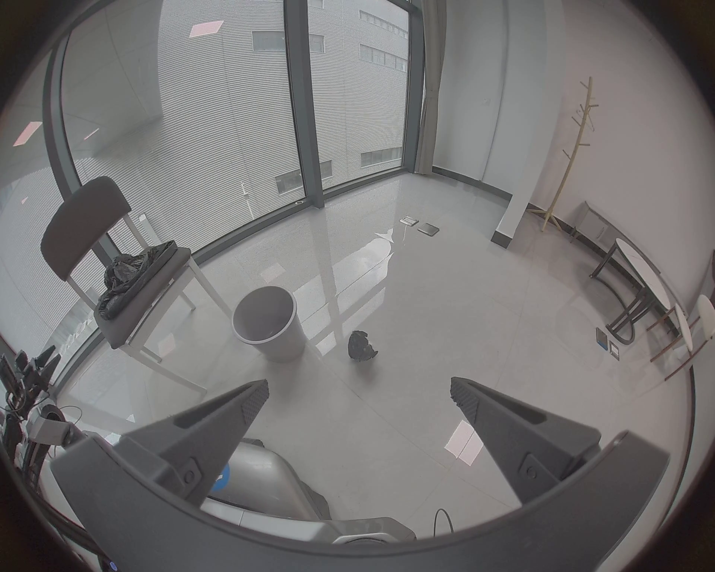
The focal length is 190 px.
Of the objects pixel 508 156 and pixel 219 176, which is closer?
pixel 219 176

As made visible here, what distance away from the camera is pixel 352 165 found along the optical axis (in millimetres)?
1730

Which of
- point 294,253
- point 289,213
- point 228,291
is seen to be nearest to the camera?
point 228,291

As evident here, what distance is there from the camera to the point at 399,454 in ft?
1.598

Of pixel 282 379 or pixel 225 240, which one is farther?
pixel 225 240

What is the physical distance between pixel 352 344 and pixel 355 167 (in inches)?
71.40

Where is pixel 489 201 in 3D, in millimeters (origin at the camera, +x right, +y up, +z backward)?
(1459, 937, -1769)

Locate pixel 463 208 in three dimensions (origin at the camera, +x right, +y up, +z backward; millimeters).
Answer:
(982, 720, -1585)

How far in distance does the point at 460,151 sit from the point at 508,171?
631mm

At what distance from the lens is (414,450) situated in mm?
493

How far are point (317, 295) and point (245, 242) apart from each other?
30.69 inches

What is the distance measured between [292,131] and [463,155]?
1.998 meters

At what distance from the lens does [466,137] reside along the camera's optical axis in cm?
175.3

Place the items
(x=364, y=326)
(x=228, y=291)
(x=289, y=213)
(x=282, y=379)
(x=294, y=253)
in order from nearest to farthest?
(x=282, y=379) → (x=364, y=326) → (x=228, y=291) → (x=294, y=253) → (x=289, y=213)

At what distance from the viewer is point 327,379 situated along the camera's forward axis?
2.182 feet

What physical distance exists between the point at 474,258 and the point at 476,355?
2.203ft

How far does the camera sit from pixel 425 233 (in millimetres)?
1285

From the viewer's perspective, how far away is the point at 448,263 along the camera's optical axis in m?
1.078

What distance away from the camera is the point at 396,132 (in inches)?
72.99

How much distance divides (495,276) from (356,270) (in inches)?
32.87

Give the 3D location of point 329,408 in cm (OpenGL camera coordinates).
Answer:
(-9.6, -42.2, -59.5)

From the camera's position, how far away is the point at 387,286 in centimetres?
96.3

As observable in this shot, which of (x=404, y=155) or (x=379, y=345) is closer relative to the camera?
(x=379, y=345)
